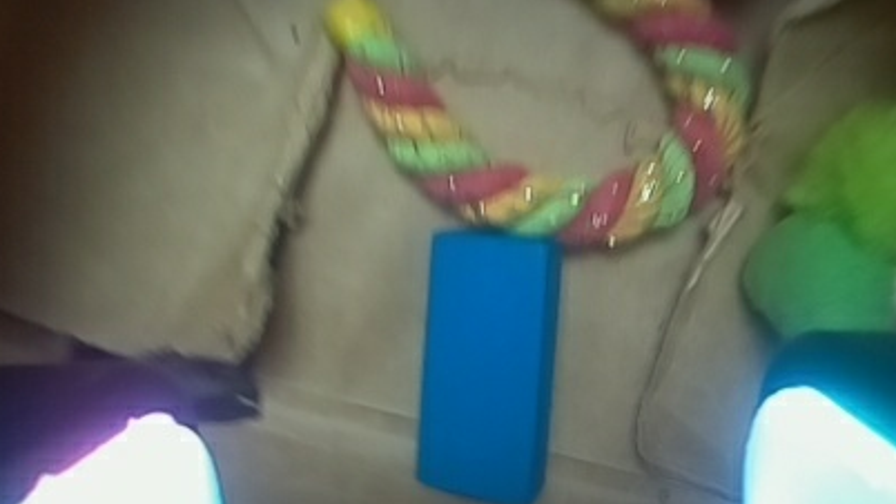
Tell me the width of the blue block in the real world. Edge to edge, the blue block spans 0.031 m.
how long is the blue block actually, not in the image The actual length of the blue block is close to 0.063 m.
